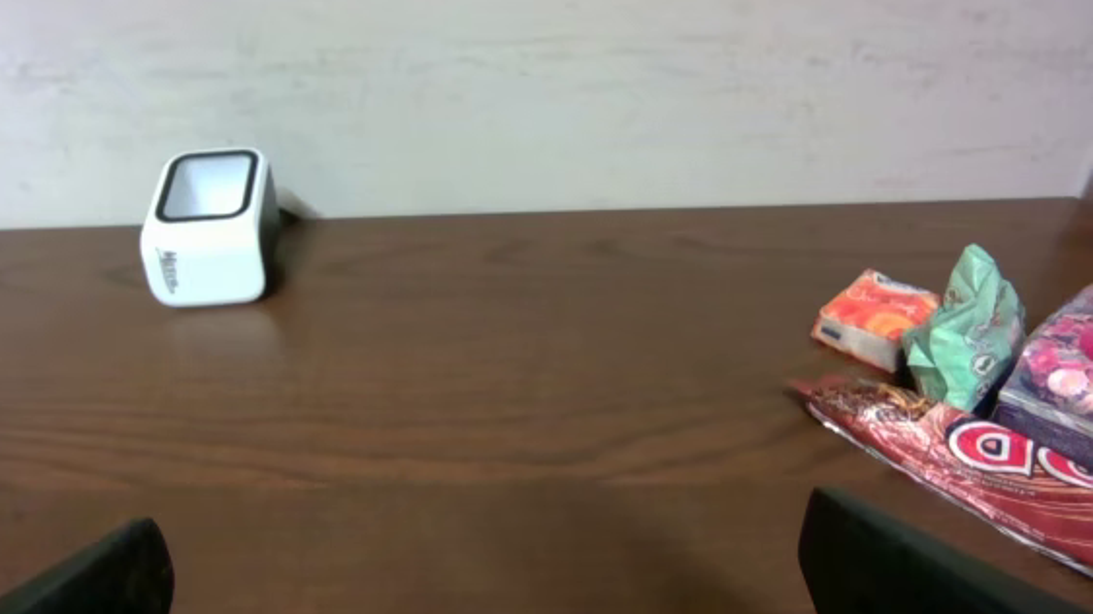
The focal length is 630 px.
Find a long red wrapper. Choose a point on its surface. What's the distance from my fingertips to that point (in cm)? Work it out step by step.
Where the fingertips would meet: pixel (464, 561), depth ~ 9.5 cm
Long red wrapper: pixel (1012, 480), depth ~ 28.5 cm
Forward = object depth - fingertip depth = 28.5 - 9.5 = 19.0 cm
Right of the fingertips ~ 25.0 cm
Down from the fingertips ~ 3.4 cm
Total distance = sqrt(forward**2 + right**2 + down**2) = sqrt(19.0**2 + 25.0**2 + 3.4**2) = 31.6 cm
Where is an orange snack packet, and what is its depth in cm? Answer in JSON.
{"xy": [880, 306], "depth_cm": 39.1}
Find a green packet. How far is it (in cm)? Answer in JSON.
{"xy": [961, 348], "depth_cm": 33.0}
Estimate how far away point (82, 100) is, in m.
0.559
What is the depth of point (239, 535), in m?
0.305
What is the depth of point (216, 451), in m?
0.354
